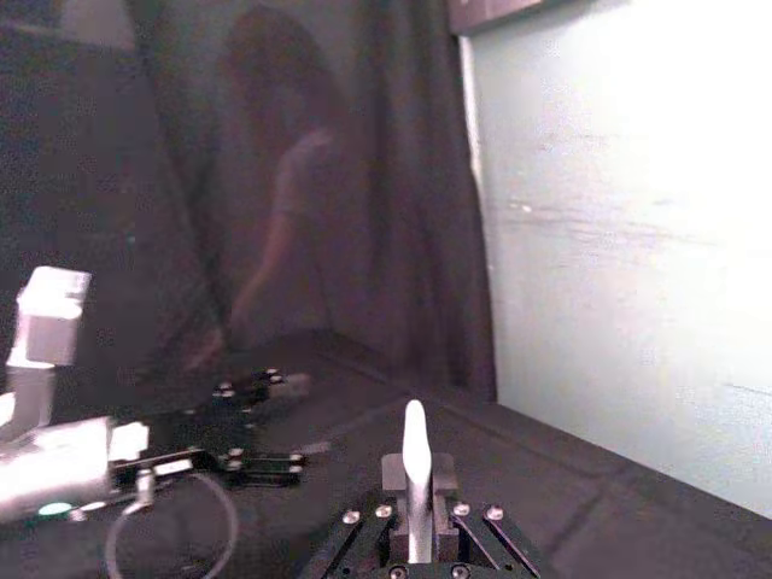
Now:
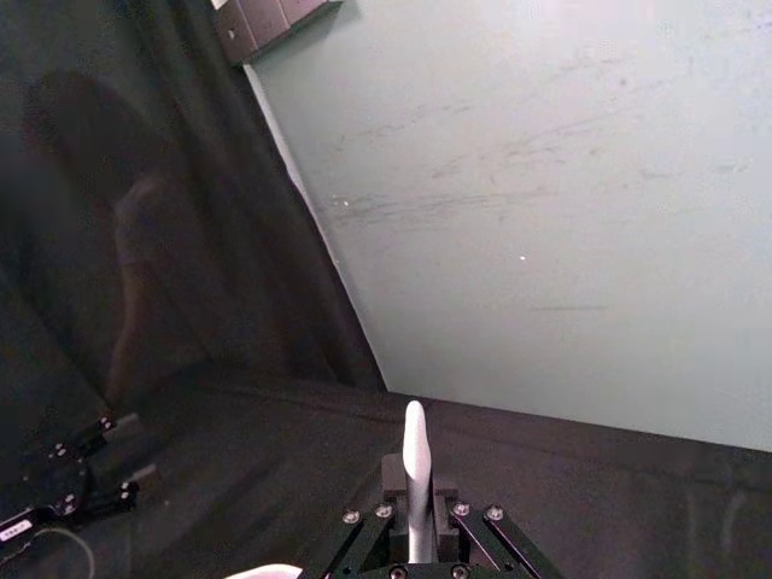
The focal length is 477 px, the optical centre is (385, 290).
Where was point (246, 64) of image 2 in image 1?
[465, 35]
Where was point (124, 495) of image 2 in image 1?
[294, 469]
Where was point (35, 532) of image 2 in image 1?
[187, 474]
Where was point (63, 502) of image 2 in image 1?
[228, 454]
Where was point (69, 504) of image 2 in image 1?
[234, 460]
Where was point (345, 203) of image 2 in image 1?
[526, 208]
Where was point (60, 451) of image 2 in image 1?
[226, 392]
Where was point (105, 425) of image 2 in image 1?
[271, 377]
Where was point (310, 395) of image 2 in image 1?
[464, 406]
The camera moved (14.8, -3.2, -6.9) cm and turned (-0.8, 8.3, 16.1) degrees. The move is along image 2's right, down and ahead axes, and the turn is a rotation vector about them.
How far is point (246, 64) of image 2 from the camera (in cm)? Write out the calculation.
Same point in image 1: (465, 35)
Lens distortion: small
With the camera's turn undone = (465, 35) rotated by (0.8, -8.3, -16.1) degrees = (322, 25)
Shift in x = 322 − 246 = 76 px
Pixels from centre = 322 − 385 = -63 px
Depth = (focal length × move right − pixels from centre × move ahead) / shift = (477 × 14.8 − (-63) × (-6.9)) / 76 = (7059.6 − 434.7) / 76 = 6624.9 / 76 = 87.2 cm
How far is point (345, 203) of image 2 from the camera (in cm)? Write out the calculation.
Same point in image 1: (526, 208)
Lens distortion: small
With the camera's turn undone = (526, 208) rotated by (0.8, -8.3, -16.1) degrees = (427, 178)
Shift in x = 427 − 345 = 82 px
Pixels from centre = 427 − 385 = 42 px
Depth = (focal length × move right − pixels from centre × move ahead) / shift = (477 × 14.8 − 42 × (-6.9)) / 82 = (7059.6 − (-289.8)) / 82 = 7349.4 / 82 = 89.6 cm
